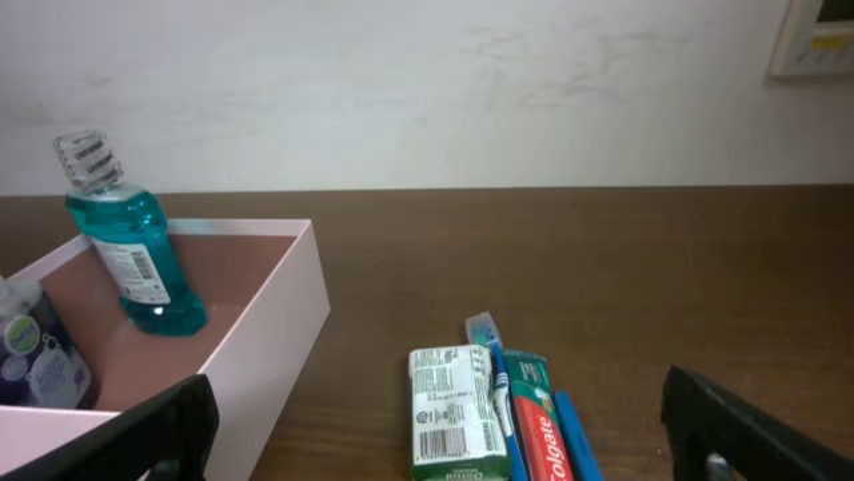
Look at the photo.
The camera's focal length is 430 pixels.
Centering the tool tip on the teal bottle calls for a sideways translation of 22.5 centimeters left.
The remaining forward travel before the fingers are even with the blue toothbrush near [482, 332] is 21.0 centimeters.
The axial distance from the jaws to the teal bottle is 21.9 centimeters.
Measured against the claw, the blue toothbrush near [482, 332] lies right.
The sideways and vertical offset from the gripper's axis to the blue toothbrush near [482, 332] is 4.6 centimeters right and 13.8 centimeters down.
